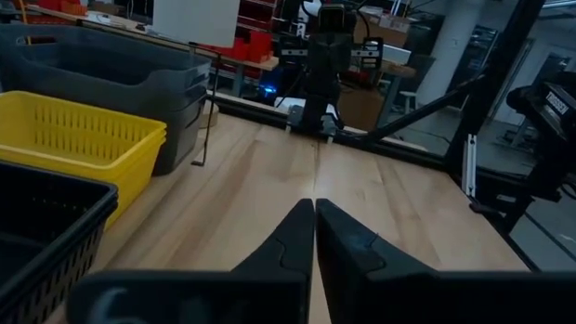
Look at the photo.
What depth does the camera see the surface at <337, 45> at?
About 49.7 cm from the camera.
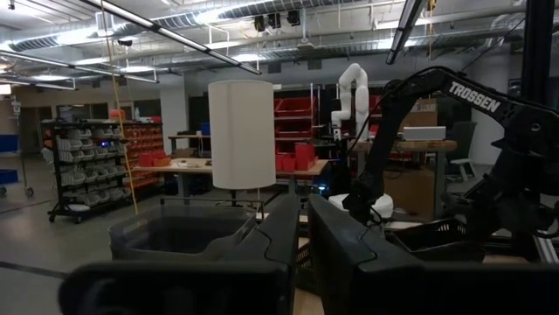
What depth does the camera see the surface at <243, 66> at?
About 480.5 cm from the camera.
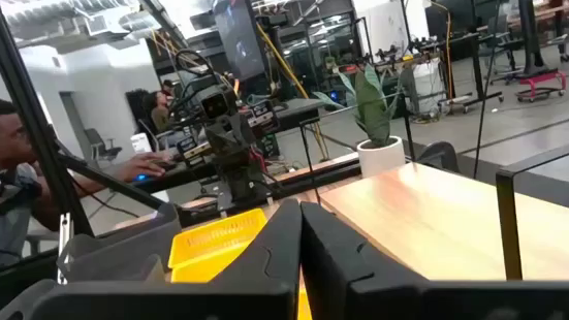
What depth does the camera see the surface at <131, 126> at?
About 416.1 cm from the camera.
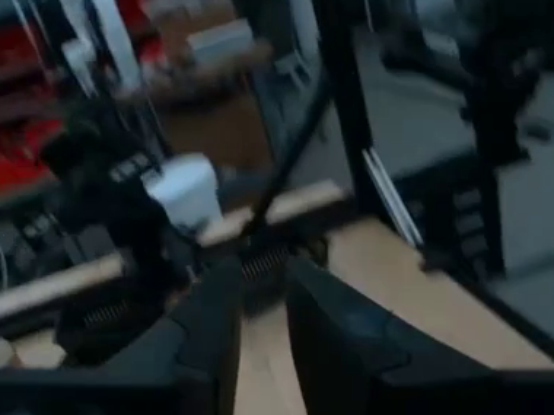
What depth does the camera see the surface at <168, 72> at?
About 252.9 cm from the camera.
